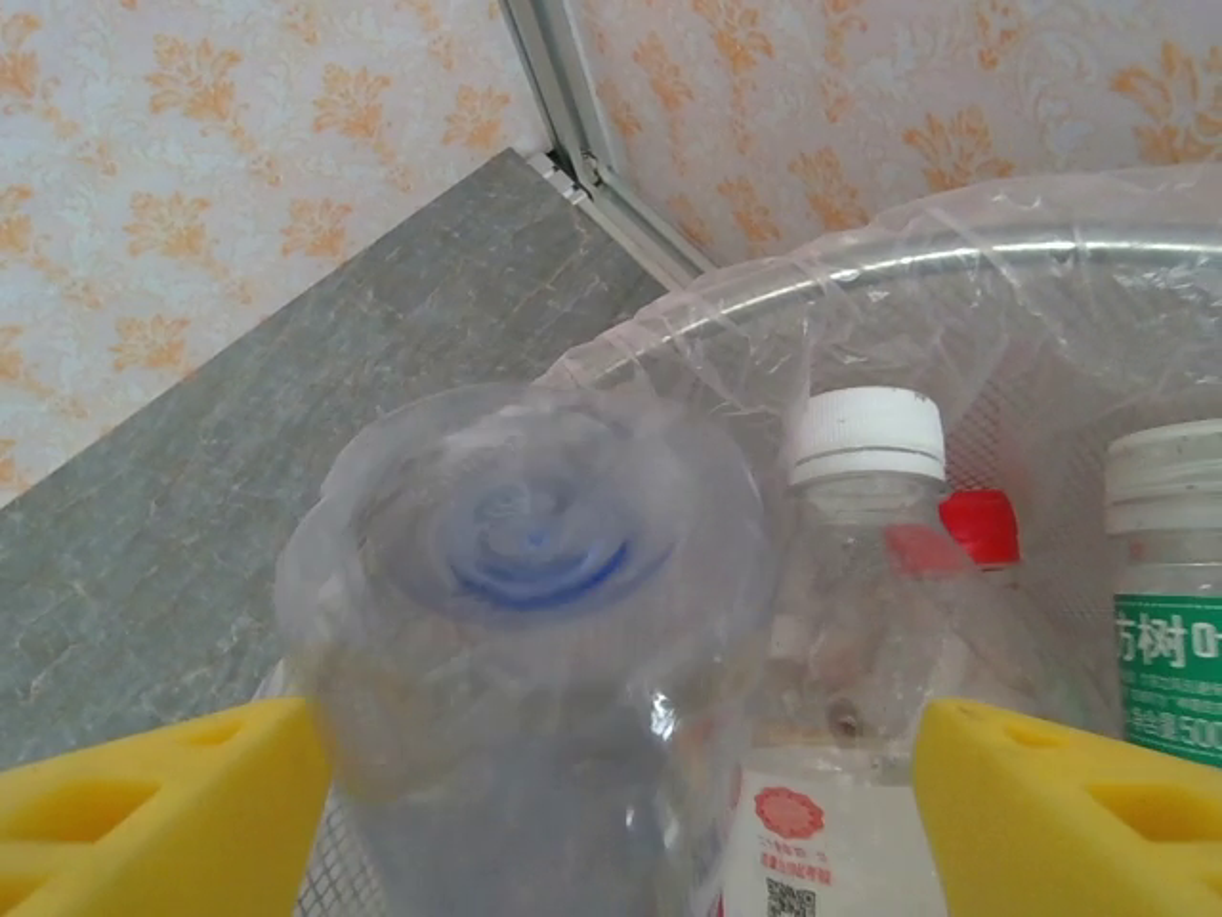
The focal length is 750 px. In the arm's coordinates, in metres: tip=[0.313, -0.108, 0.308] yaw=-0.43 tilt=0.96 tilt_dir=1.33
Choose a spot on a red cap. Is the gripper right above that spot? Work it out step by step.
Red cap: at (978, 516)
Going straight down, the gripper lands at: (775, 810)
Error right in the image ≈ 0.068 m
Error up in the image ≈ 0.059 m
Image right, in the arm's axes = (cos(yaw), sin(yaw)) = (cos(-0.43), sin(-0.43)) = (0.909, -0.417)
Image up, in the arm's axes = (-sin(yaw), cos(yaw)) = (0.417, 0.909)
Move = error right × image right + error up × image up = 0.068 × (0.909, -0.417) + 0.059 × (0.417, 0.909) = (0.086, 0.025) m
Goal = tip + move = (0.313, -0.108) + (0.086, 0.025) = (0.399, -0.083) m
Distance to move = √(0.086² + 0.025²) = 0.090 m
Lined up (within 0.02 m)? 0.090 ≥ 0.02, so no
